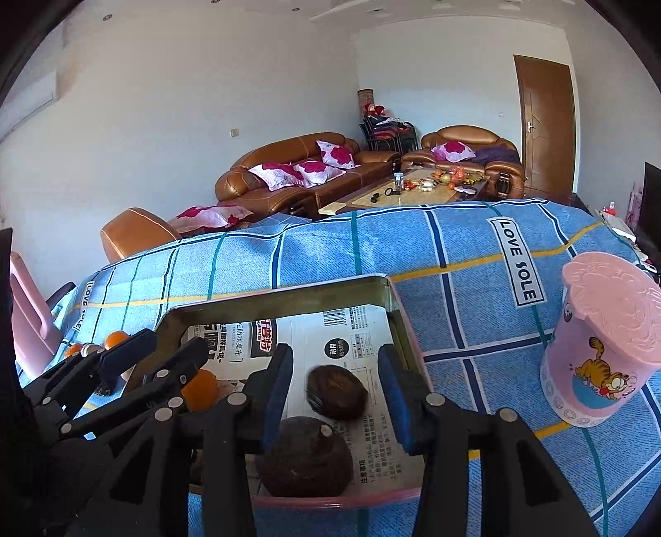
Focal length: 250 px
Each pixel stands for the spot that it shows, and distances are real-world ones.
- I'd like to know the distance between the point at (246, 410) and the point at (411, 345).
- About 0.3 ft
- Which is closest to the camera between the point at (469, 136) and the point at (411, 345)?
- The point at (411, 345)
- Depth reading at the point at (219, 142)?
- About 6.9 ft
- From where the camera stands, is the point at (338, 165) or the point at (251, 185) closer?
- The point at (251, 185)
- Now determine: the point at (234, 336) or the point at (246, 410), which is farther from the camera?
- The point at (234, 336)
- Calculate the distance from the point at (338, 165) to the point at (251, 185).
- About 3.4 ft
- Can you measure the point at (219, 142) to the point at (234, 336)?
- About 8.7 ft
